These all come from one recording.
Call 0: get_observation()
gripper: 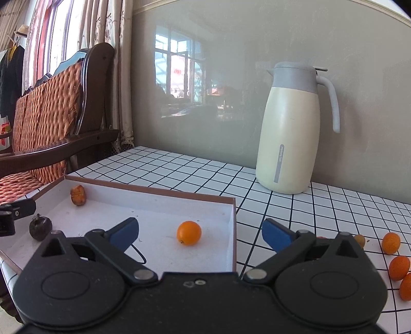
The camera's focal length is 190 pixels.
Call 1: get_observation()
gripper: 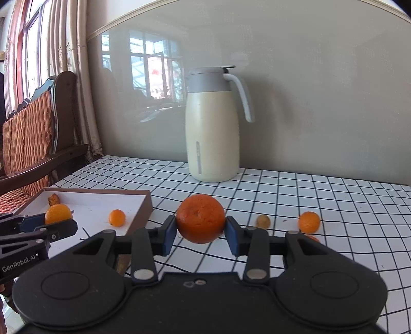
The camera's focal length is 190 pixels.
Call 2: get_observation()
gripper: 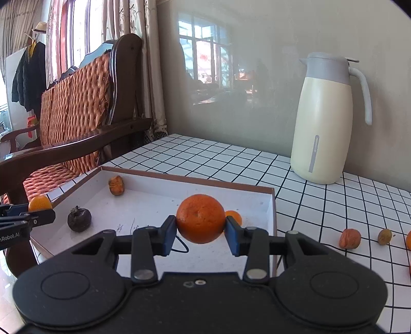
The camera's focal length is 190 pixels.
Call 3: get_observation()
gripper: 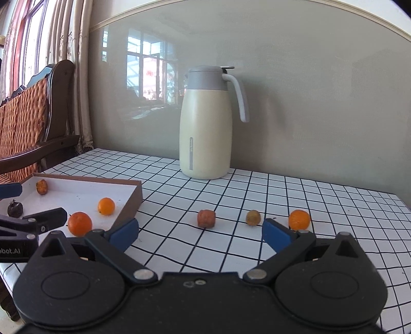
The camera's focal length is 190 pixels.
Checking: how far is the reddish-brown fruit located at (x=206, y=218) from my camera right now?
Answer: 11.5 inches.
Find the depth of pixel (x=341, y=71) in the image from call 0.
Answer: 13.1 inches.
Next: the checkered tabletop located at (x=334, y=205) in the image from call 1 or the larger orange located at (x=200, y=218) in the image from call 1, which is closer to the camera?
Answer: The larger orange.
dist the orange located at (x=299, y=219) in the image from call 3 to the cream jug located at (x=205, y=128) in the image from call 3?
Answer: 10.7 inches.
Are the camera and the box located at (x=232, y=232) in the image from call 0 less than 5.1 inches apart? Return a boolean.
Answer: False
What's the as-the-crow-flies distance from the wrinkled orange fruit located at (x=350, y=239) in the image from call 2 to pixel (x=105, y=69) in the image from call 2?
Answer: 31.6 inches.
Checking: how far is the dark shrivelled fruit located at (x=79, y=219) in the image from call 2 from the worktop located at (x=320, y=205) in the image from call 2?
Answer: 15.9 inches.
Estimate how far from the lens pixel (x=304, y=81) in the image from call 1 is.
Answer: 15.9 inches.
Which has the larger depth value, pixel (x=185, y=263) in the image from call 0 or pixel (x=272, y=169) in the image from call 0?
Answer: Pixel (x=272, y=169) in the image from call 0.
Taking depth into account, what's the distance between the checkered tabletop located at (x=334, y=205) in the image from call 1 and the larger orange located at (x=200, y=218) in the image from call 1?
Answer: 13.6 inches.
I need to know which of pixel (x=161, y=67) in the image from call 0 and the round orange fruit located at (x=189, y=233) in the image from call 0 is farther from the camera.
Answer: Pixel (x=161, y=67) in the image from call 0.
